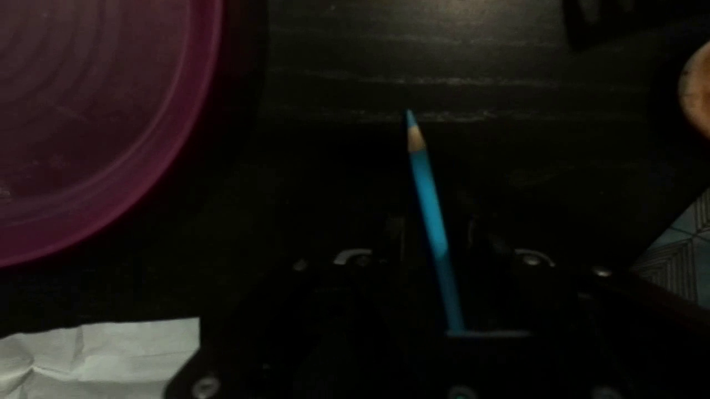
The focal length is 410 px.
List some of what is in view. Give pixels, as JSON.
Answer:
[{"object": "blue wooden coloured pencil", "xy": [429, 194]}]

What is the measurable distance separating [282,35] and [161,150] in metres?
0.058

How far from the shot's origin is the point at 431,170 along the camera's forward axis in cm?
15.3

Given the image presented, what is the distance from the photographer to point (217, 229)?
0.526 feet

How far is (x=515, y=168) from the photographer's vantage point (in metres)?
0.165

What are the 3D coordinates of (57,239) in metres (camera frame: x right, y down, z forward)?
(-0.101, 0.013, 0.137)

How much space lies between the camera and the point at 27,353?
15.0 centimetres

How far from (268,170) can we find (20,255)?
0.086 meters

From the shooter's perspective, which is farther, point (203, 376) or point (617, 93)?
point (617, 93)

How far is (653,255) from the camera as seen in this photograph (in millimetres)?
178

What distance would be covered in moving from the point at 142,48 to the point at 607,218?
0.633 ft

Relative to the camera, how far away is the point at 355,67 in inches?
5.90

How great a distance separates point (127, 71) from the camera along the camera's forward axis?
140mm

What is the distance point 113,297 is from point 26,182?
5.3 centimetres

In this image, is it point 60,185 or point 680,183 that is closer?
point 60,185

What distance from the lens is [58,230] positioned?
14.0 cm

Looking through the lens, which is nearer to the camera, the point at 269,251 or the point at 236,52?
the point at 236,52

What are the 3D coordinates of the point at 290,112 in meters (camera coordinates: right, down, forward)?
(-0.025, -0.033, 0.152)
